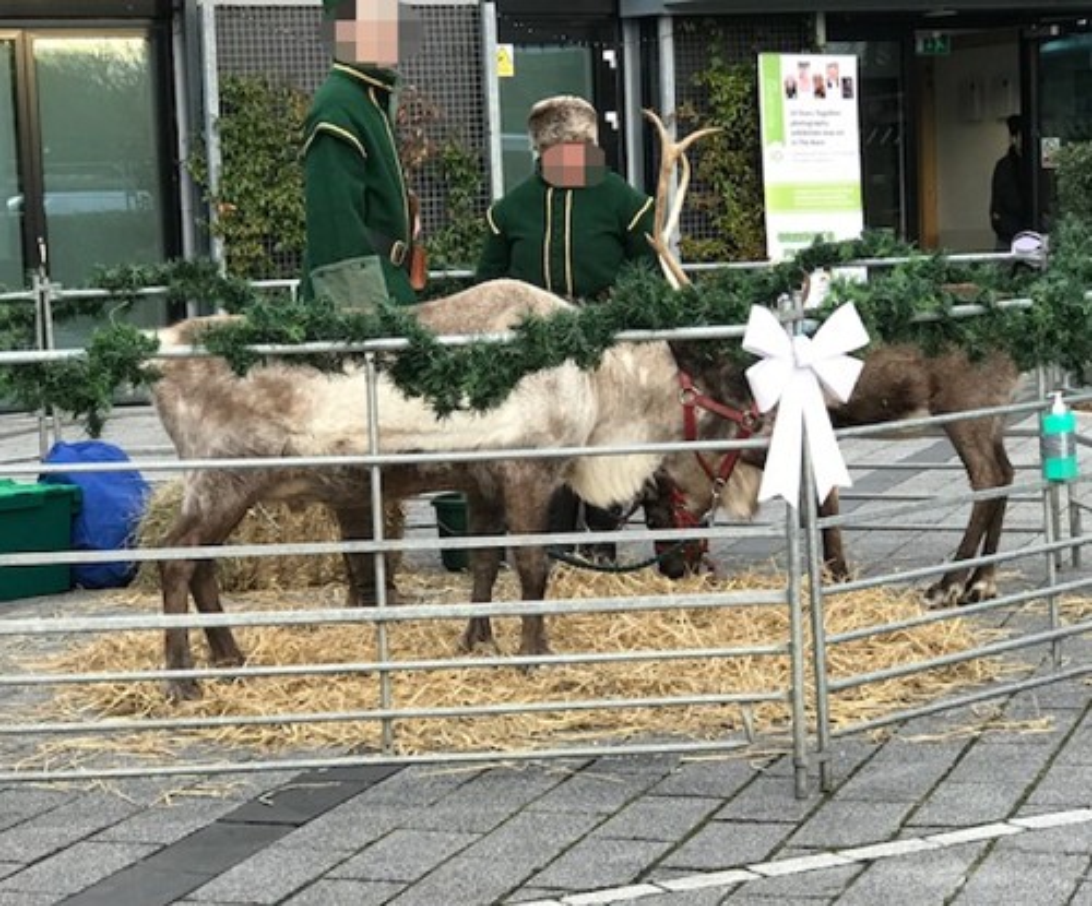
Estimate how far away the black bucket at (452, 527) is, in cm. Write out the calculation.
Edge pixels: (447, 492), (460, 572)
Physical size ≈ 38.3 cm
Size in the image = √((460 - 447)² + (572 - 492)²) = 81 px
Focal length ≈ 2160 px
Distance = focal length · physical size / size in the image = 2160 · 38.3 / 81 = 1021.3 cm
